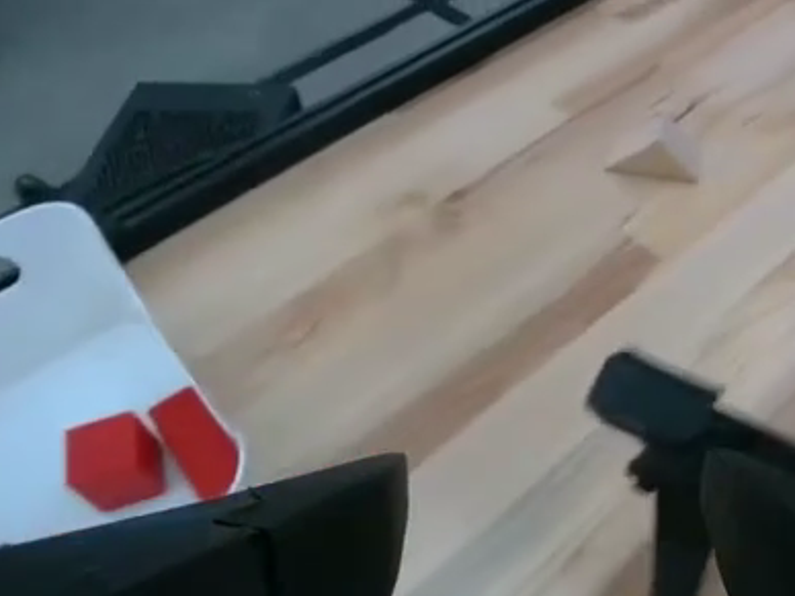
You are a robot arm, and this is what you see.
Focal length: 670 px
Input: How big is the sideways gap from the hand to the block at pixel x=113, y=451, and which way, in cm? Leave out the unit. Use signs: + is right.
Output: -17.5
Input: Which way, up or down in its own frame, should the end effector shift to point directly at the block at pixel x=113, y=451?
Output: down
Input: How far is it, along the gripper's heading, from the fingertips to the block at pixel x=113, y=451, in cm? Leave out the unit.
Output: 16.0
